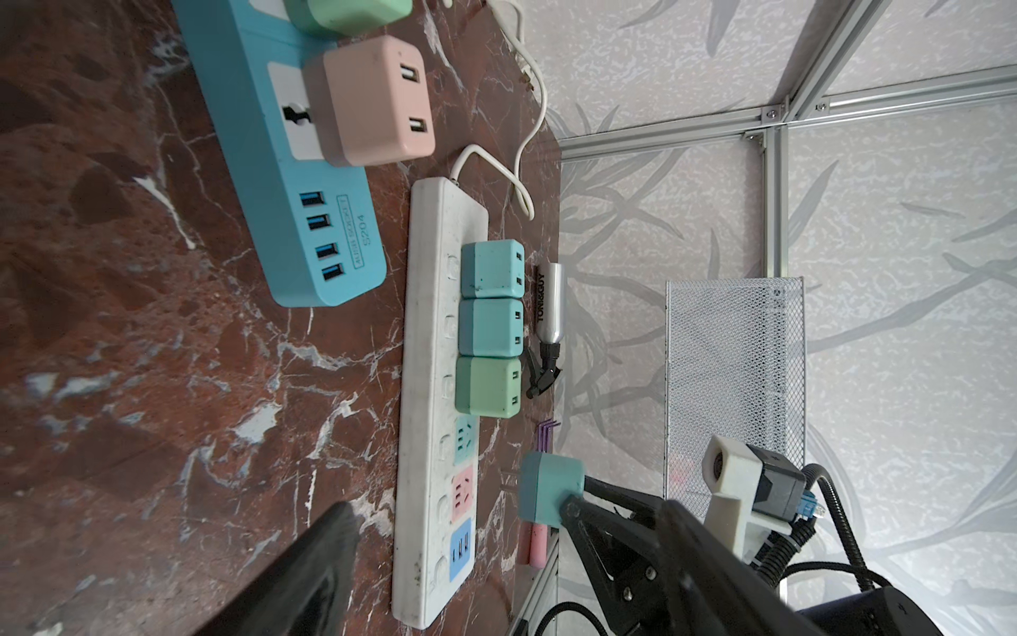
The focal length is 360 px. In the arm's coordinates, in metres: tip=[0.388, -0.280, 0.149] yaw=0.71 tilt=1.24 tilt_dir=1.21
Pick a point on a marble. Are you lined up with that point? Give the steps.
Marble: at (199, 414)
Spot straight below the gripper: (186, 454)
Offset right in the image ≈ 0.005 m
Offset up in the image ≈ 0.014 m
Image right, in the arm's axes = (cos(yaw), sin(yaw)) = (cos(0.71), sin(0.71)) = (0.758, 0.652)
Image up, in the arm's axes = (-sin(yaw), cos(yaw)) = (-0.652, 0.758)
Move = offset right × image right + offset up × image up = 0.005 × (0.758, 0.652) + 0.014 × (-0.652, 0.758) = (-0.005, 0.014) m
Goal = tip + move = (0.388, -0.280) + (-0.005, 0.014) = (0.383, -0.266) m
Length of the move = √((-0.005)² + 0.014²) = 0.015 m
Lined up (within 0.02 m)? 0.015 < 0.02, so yes
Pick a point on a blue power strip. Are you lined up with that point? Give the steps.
Blue power strip: at (305, 202)
Spot straight below the gripper: (186, 454)
Offset right in the image ≈ 0.030 m
Offset up in the image ≈ 0.099 m
Image right, in the arm's axes = (cos(yaw), sin(yaw)) = (cos(0.71), sin(0.71)) = (0.758, 0.652)
Image up, in the arm's axes = (-sin(yaw), cos(yaw)) = (-0.652, 0.758)
Move = offset right × image right + offset up × image up = 0.030 × (0.758, 0.652) + 0.099 × (-0.652, 0.758) = (-0.042, 0.095) m
Goal = tip + move = (0.388, -0.280) + (-0.042, 0.095) = (0.346, -0.185) m
Length of the move = √((-0.042)² + 0.095²) = 0.104 m
Lined up (within 0.02 m)? 0.104 ≥ 0.02, so no
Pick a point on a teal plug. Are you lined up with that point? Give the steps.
Teal plug: at (489, 316)
Spot straight below the gripper: (186, 454)
Offset right in the image ≈ 0.162 m
Offset up in the image ≈ 0.052 m
Image right, in the arm's axes = (cos(yaw), sin(yaw)) = (cos(0.71), sin(0.71)) = (0.758, 0.652)
Image up, in the arm's axes = (-sin(yaw), cos(yaw)) = (-0.652, 0.758)
Move = offset right × image right + offset up × image up = 0.162 × (0.758, 0.652) + 0.052 × (-0.652, 0.758) = (0.089, 0.145) m
Goal = tip + move = (0.388, -0.280) + (0.089, 0.145) = (0.477, -0.135) m
Length of the move = √(0.089² + 0.145²) = 0.170 m
Lined up (within 0.02 m)? 0.170 ≥ 0.02, so no
